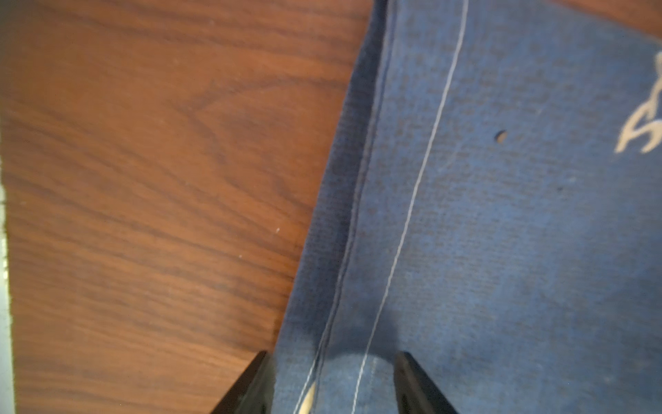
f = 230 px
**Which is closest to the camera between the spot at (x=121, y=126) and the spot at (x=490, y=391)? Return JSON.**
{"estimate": "spot at (x=121, y=126)"}

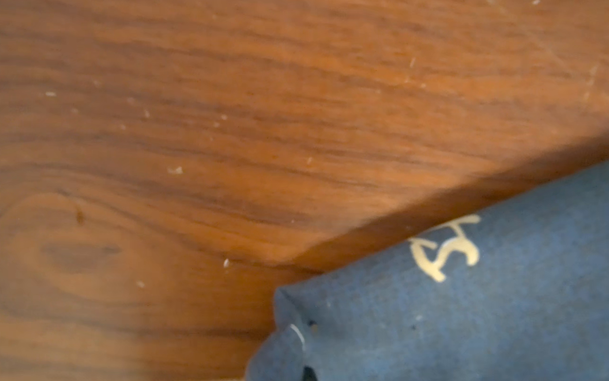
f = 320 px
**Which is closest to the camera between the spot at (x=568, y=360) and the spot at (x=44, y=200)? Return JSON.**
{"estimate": "spot at (x=44, y=200)"}

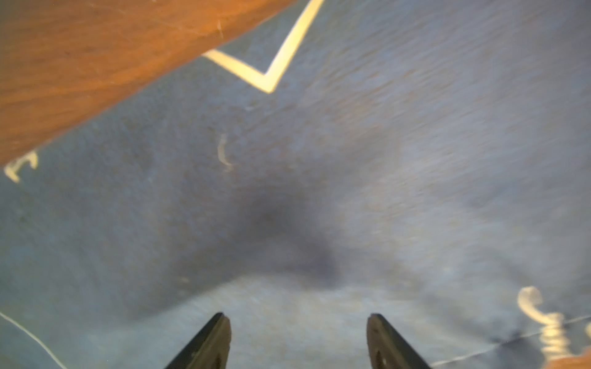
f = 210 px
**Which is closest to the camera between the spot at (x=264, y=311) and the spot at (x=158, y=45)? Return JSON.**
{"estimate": "spot at (x=158, y=45)"}

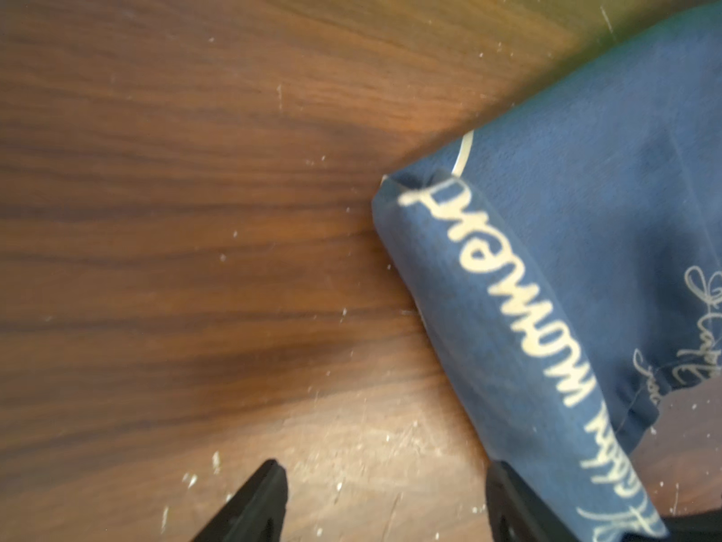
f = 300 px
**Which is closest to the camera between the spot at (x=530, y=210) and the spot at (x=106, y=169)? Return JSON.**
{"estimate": "spot at (x=106, y=169)"}

